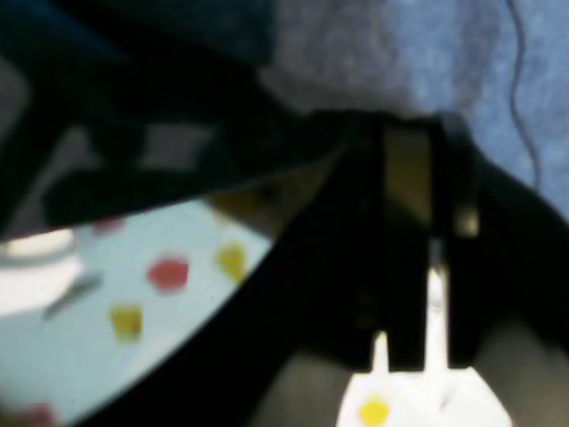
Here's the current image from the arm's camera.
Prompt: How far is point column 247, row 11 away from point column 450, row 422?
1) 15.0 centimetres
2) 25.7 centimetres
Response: 1

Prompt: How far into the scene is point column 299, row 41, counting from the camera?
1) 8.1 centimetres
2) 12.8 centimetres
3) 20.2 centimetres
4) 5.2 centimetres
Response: 2

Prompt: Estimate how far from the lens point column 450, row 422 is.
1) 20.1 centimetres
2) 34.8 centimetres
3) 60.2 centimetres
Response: 1

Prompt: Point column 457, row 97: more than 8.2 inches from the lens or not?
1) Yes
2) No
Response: 2

